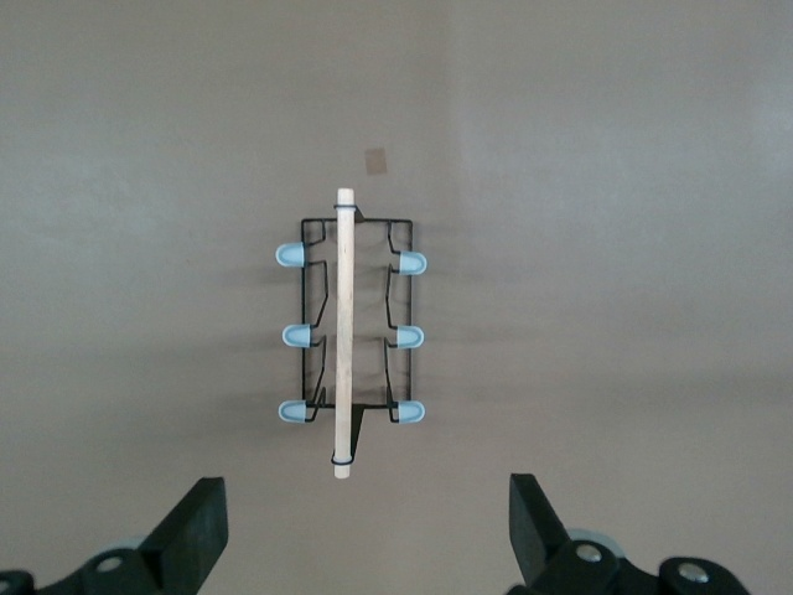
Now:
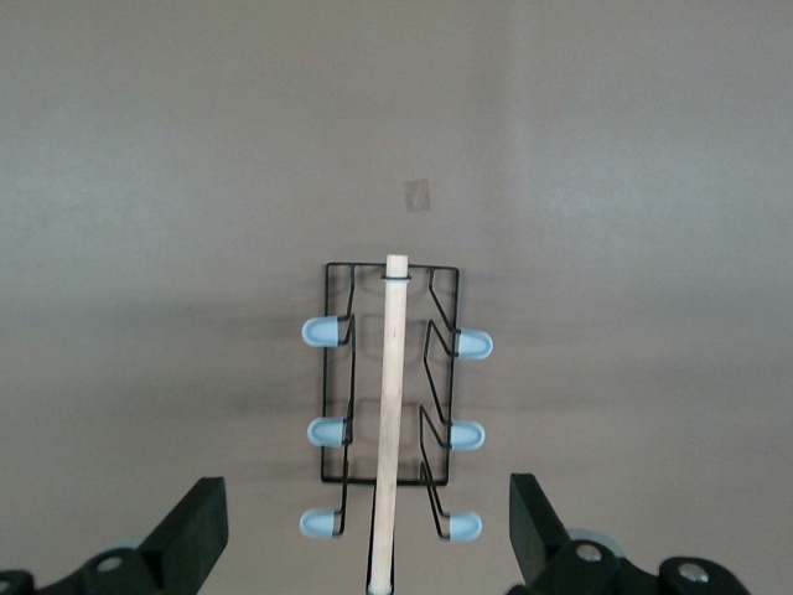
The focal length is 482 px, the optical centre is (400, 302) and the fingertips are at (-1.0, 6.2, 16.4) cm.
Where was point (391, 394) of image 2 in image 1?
[344, 297]
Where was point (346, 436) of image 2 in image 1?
[313, 340]
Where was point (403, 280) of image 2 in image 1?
[350, 208]
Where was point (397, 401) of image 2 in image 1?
[349, 303]
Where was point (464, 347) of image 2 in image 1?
[403, 265]
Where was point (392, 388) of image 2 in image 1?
[344, 292]
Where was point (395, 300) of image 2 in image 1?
[345, 224]
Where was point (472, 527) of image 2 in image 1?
[417, 413]
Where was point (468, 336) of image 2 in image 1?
[407, 256]
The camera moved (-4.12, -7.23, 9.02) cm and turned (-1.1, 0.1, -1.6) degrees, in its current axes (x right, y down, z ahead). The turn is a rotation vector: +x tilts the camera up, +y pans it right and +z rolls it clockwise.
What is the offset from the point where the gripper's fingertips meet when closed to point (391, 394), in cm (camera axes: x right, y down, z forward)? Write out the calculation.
Match in image 1: (344, 297)
Lens distortion: small
Corrected for the turn = (344, 297) rotated by (1.1, -0.1, 1.6) degrees = (343, 286)
Disparity in y = 286 - 394 = -108 px
Pixels from centre = 286 - 302 = -16 px
Depth = (focal length * move down - pixels from centre * move ahead) / disparity = (482 * (-7.23) - (-16) * 9.02) / (-108) = (-3484.86 - (-144.32)) / (-108) = -3340.54 / (-108) = 30.9 cm
Right of the camera = (x - centre x) * depth / focal length = (391 - 400) * 30.9 / 482 = -0.6 cm
Down from the camera = (y - centre y) * depth / focal length = (394 - 302) * 30.9 / 482 = 5.9 cm
From the fingertips = (right, down, depth) - fingertips = (-0.6, 5.9, 30.9) - (-1.0, 6.2, 16.4) = (0.4, -0.3, 14.5) cm
Would the fingertips close on that exact spot? no
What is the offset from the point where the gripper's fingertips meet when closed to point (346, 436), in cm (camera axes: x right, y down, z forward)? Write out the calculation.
Match in image 1: (313, 340)
Lens distortion: small
Corrected for the turn = (313, 340) rotated by (1.1, -0.1, 1.6) degrees = (311, 328)
Disparity in y = 328 - 436 = -108 px
Pixels from centre = 328 - 302 = 26 px
Depth = (focal length * move down - pixels from centre * move ahead) / disparity = (482 * (-7.23) - 26 * 9.02) / (-108) = (-3484.86 - 234.52) / (-108) = -3719.38 / (-108) = 34.4 cm
Right of the camera = (x - centre x) * depth / focal length = (346 - 400) * 34.4 / 482 = -3.9 cm
Down from the camera = (y - centre y) * depth / focal length = (436 - 302) * 34.4 / 482 = 9.6 cm
From the fingertips = (right, down, depth) - fingertips = (-3.9, 9.6, 34.4) - (-1.0, 6.2, 16.4) = (-2.9, 3.4, 18.0) cm
Would the fingertips close on that exact spot? no
